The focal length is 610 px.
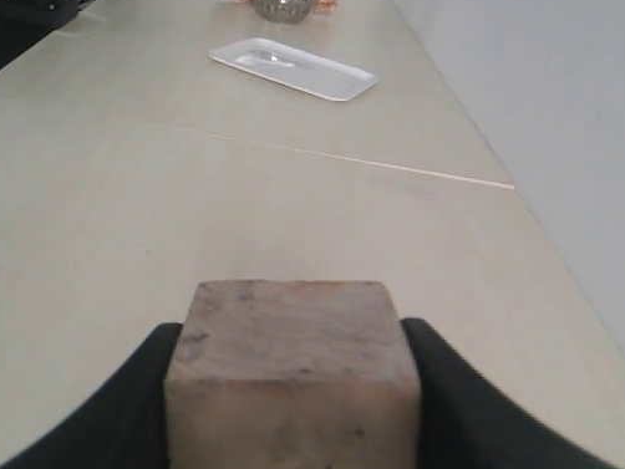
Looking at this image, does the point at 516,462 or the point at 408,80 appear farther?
the point at 408,80

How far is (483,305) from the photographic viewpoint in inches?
22.77

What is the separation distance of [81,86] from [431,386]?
32.19 inches

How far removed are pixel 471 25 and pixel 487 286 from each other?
1.934ft

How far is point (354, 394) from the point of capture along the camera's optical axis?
3.64 inches

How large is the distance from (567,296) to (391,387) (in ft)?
1.906

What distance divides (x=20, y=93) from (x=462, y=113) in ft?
2.204

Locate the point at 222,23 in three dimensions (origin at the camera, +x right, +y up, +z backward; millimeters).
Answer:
(-182, 429, -1214)

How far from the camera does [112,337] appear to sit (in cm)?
44.6

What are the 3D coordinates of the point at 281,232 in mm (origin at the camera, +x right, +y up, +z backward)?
(-30, 3, -611)

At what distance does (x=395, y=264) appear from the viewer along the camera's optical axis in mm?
605

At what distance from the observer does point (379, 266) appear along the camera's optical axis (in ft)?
1.950

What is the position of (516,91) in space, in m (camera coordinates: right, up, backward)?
(0.272, 0.192, -0.829)

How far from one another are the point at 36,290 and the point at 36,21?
0.721 metres

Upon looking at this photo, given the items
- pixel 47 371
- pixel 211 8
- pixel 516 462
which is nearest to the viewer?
pixel 516 462

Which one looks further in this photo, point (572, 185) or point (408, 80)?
point (408, 80)

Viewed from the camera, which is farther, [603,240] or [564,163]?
[564,163]

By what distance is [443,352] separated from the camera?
98 mm

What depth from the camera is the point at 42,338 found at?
1.414 feet

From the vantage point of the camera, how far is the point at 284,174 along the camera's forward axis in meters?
0.712

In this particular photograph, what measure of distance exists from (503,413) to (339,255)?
51.6 cm

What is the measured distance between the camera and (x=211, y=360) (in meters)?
0.095

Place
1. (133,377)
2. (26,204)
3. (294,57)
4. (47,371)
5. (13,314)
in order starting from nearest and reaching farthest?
(133,377), (47,371), (13,314), (26,204), (294,57)
